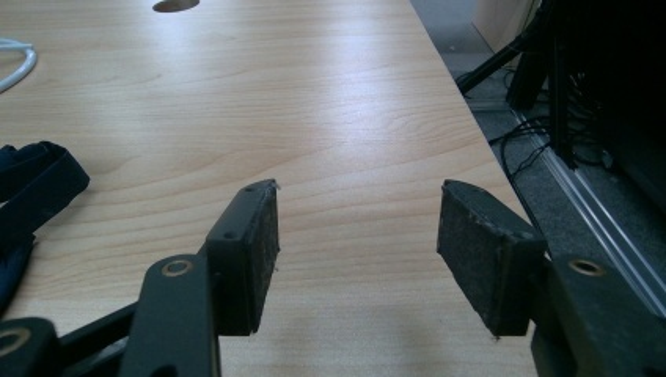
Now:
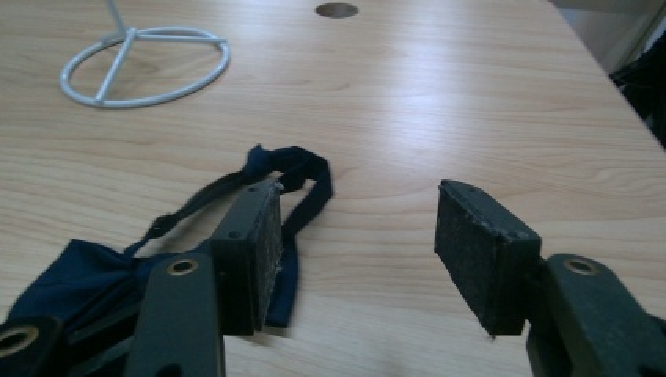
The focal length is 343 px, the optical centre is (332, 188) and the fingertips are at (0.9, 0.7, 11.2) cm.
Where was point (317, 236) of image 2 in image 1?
[65, 235]
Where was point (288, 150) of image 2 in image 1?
[34, 146]
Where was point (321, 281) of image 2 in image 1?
[51, 284]
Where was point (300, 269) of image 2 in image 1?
[30, 274]
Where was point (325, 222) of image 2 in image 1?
[81, 218]
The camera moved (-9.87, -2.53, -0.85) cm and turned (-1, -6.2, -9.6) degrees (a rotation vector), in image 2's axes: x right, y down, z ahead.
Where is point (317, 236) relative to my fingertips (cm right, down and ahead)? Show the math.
In image 1: (65, 235)
Lens distortion: small
With the camera's turn undone = (65, 235) rotated by (1, 6.2, 9.6) degrees = (117, 187)
Disparity in x = 117 − 317 = -200 px
Pixels from centre = 117 − 332 = -215 px
Depth = (focal length × move right − pixels from centre × move ahead) / disparity = (343 × (-9.87) − (-215) × (-0.85)) / (-200) = (-3385.41 − 182.75) / (-200) = -3568.16 / (-200) = 17.8 cm
Right of the camera = (x − centre x) × depth / focal length = (317 − 332) × 17.8 / 343 = -0.8 cm
Down from the camera = (y − centre y) × depth / focal length = (236 − 188) × 17.8 / 343 = 2.5 cm
Offset = (right, down, depth) − fingertips = (-0.8, 2.5, 17.8) − (0.9, 0.7, 11.2) = (-1.7, 1.8, 6.6) cm
Would closing now pinch that exact spot? no
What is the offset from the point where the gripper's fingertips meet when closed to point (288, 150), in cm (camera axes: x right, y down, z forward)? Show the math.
In image 1: (34, 146)
Lens distortion: small
With the camera's turn undone = (34, 146) rotated by (1, 6.2, 9.6) degrees = (103, 101)
Disparity in x = 103 − 288 = -185 px
Pixels from centre = 103 − 332 = -229 px
Depth = (focal length × move right − pixels from centre × move ahead) / disparity = (343 × (-9.87) − (-229) × (-0.85)) / (-185) = (-3385.41 − 194.65) / (-185) = -3580.06 / (-185) = 19.4 cm
Right of the camera = (x − centre x) × depth / focal length = (288 − 332) × 19.4 / 343 = -2.5 cm
Down from the camera = (y − centre y) × depth / focal length = (150 − 188) × 19.4 / 343 = -2.1 cm
Offset = (right, down, depth) − fingertips = (-2.5, -2.1, 19.4) − (0.9, 0.7, 11.2) = (-3.4, -2.8, 8.2) cm
Would closing now pinch that exact spot? no
